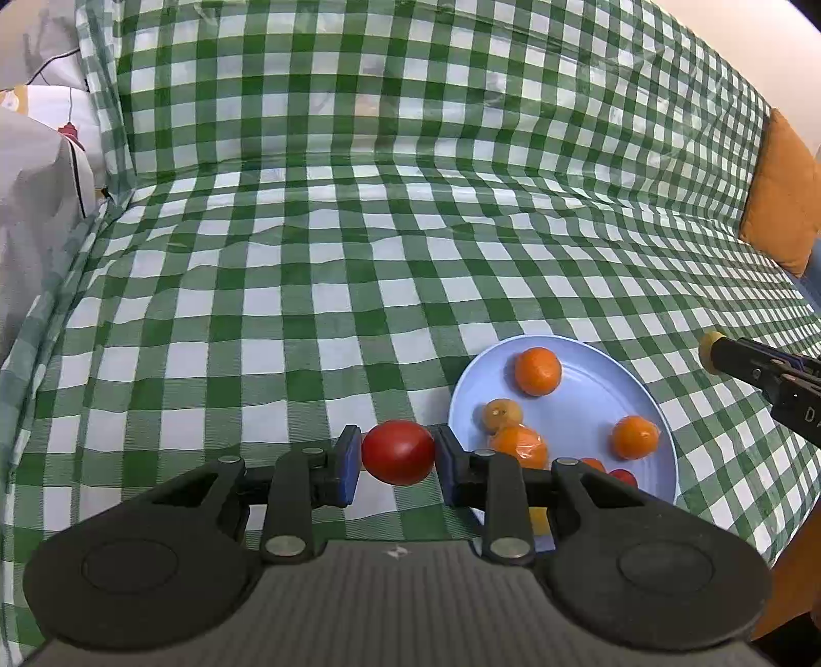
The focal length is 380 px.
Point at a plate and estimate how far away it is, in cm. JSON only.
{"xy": [597, 392], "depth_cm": 29.9}
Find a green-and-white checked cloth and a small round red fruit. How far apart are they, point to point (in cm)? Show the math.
Green-and-white checked cloth: at (352, 195), depth ≈ 43.1 cm
Small round red fruit: at (397, 450), depth ≈ 13.3 cm
Gap in the image plane ≈ 22.2 cm
Depth gap = 43.1 - 13.3 = 29.8 cm
Straight-line distance = √(gap in the image plane² + depth gap²) = √(22.2² + 29.8²) = 37.2 cm
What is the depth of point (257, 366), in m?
0.272
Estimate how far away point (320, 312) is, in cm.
31.8
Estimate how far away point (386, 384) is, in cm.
28.6
